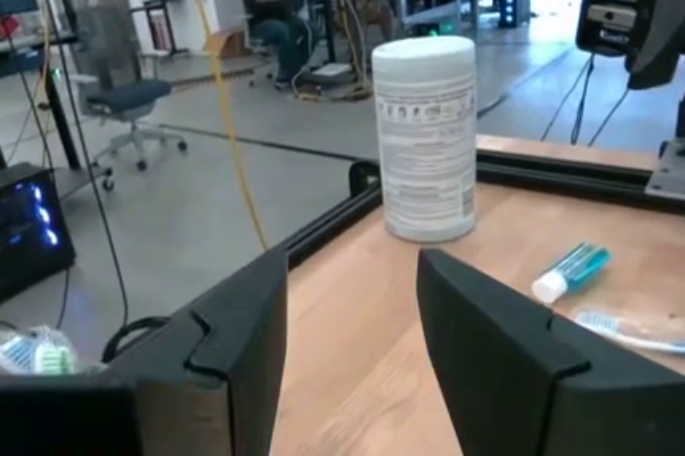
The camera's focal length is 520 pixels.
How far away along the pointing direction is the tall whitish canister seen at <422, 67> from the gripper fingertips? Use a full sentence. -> The approach depth from the fingertips to the tall whitish canister seen at <422, 67> is about 41.4 cm.
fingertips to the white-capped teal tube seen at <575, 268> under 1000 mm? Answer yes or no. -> yes
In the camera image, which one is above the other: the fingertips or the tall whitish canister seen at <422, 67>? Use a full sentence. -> The tall whitish canister seen at <422, 67> appears above the fingertips in the camera image.
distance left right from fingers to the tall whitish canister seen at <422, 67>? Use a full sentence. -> The TCP must translate sideways to align with the tall whitish canister seen at <422, 67>, by 10.6 cm to the right.
